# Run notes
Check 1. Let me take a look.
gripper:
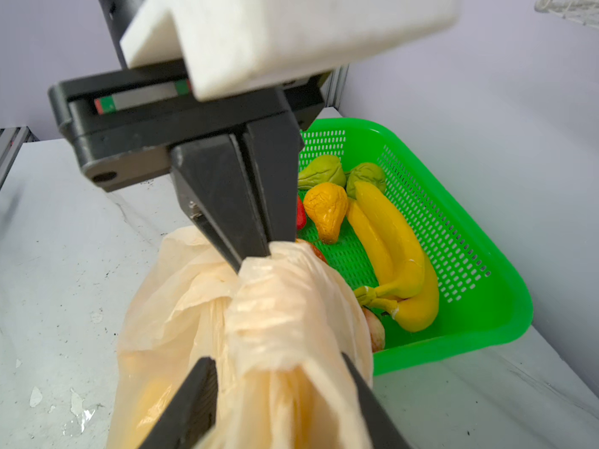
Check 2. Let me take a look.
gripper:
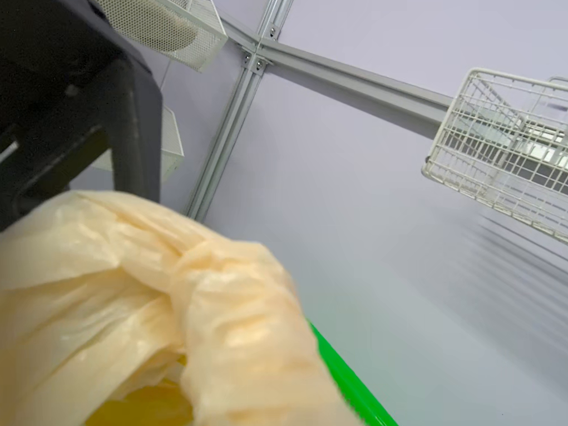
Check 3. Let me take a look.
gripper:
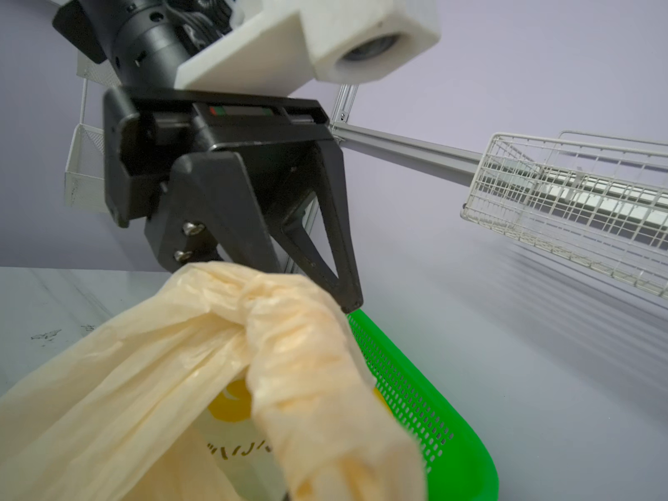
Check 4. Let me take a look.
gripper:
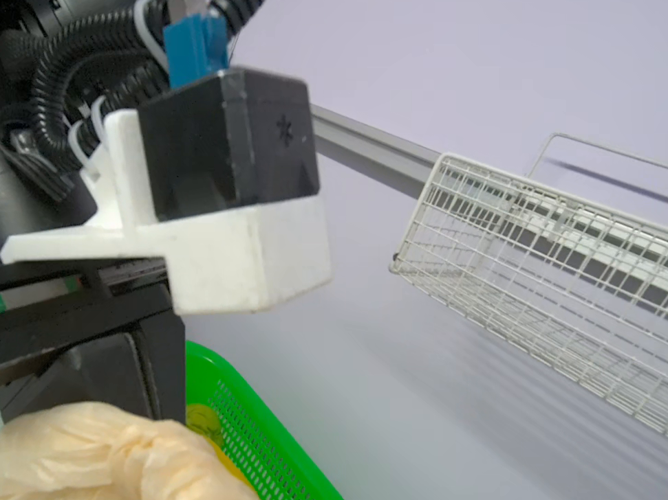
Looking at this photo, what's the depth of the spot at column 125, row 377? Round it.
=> 13 centimeters
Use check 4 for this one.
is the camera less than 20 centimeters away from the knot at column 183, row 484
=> Yes
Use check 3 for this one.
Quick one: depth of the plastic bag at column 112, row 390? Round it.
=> 7 centimeters
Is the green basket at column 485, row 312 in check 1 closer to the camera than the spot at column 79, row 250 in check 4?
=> No
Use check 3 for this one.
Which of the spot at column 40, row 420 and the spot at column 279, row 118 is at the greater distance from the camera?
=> The spot at column 279, row 118
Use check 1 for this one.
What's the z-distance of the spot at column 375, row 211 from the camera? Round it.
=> 42 centimeters
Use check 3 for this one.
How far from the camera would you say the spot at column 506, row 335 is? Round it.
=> 41 centimeters
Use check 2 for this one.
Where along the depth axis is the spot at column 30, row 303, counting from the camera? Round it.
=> 7 centimeters
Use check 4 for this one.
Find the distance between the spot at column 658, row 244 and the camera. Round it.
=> 40 centimeters
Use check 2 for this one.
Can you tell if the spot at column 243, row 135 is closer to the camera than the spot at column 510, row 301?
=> No
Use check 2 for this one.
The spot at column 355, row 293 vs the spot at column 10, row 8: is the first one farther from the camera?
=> Yes
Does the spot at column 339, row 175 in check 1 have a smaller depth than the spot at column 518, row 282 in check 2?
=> No
